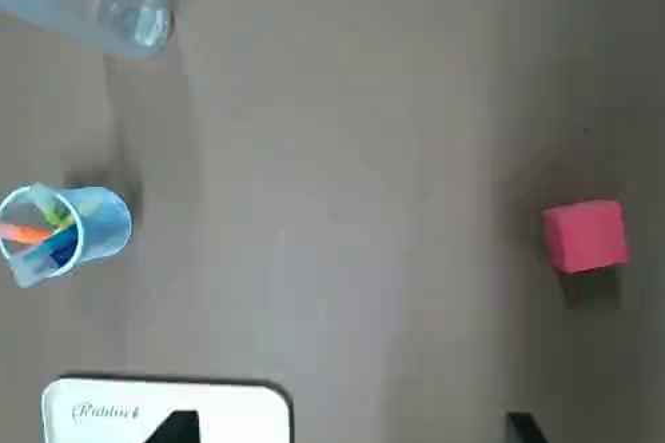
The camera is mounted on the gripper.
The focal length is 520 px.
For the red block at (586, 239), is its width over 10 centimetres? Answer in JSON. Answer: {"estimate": false}
